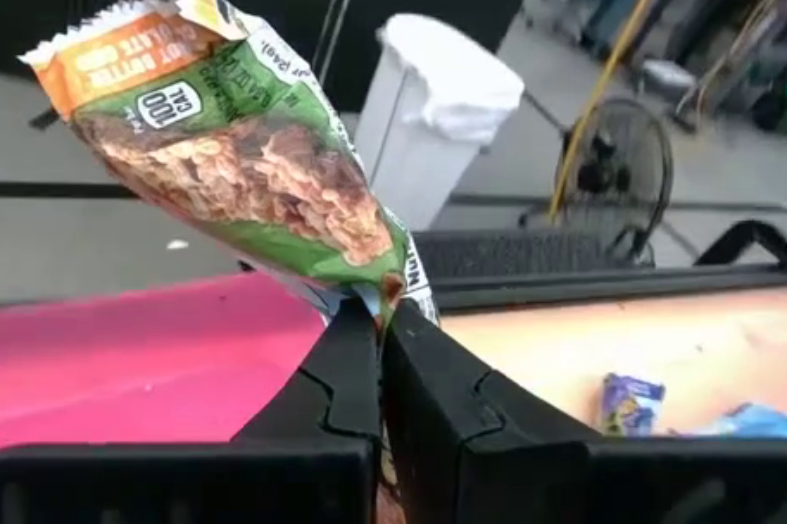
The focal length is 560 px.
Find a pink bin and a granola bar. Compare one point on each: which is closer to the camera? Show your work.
Pink bin: pixel (88, 378), depth ≈ 28.1 cm
Granola bar: pixel (226, 137), depth ≈ 9.8 cm
Compare the depths: 9.8 < 28.1
Closer: granola bar
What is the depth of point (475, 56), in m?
1.574
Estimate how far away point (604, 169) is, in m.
1.813
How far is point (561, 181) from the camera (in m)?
1.962
